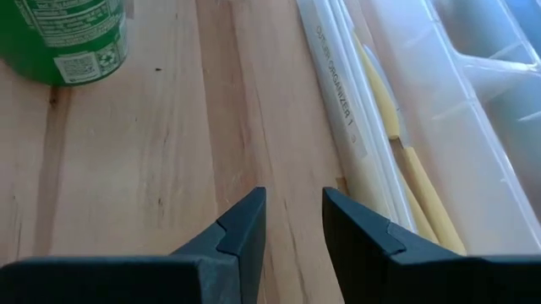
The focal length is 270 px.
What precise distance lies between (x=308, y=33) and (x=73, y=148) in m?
0.193

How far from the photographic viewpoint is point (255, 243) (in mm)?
74

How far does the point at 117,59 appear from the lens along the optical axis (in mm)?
156

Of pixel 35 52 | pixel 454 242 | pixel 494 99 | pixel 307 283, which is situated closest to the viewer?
pixel 35 52

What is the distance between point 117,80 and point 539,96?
0.351m

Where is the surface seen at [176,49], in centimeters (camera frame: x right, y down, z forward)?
(-6.7, -7.3, 19.2)

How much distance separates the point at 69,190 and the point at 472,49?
1.276 ft

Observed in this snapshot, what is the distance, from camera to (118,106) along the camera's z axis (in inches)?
6.42

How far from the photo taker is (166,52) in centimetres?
18.8

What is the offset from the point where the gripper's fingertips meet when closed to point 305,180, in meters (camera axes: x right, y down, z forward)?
(0.014, 0.001, 0.079)

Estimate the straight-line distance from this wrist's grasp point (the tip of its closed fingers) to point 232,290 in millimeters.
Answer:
62

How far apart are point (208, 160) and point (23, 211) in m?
0.092

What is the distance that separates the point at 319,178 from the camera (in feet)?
0.632

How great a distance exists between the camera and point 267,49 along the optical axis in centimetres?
22.2

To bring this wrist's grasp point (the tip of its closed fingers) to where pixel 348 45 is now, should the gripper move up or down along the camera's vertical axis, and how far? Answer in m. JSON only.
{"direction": "up", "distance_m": 0.087}

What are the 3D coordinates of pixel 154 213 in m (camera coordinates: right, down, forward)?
(-0.063, 0.033, 0.149)

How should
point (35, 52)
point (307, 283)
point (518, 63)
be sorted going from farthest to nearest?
1. point (518, 63)
2. point (307, 283)
3. point (35, 52)

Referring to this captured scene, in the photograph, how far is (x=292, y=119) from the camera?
204 millimetres

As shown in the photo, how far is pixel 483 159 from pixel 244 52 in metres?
0.188

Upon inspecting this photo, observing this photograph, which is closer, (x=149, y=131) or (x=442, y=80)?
(x=149, y=131)

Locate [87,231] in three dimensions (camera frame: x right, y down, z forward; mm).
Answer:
(-91, 40, 135)

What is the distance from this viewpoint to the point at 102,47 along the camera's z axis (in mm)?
139

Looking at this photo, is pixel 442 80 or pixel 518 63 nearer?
pixel 442 80

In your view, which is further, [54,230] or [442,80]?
[442,80]

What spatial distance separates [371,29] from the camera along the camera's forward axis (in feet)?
0.891

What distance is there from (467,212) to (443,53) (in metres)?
0.122

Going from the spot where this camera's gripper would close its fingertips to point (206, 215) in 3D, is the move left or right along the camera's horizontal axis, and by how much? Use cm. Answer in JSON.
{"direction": "left", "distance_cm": 4.7}
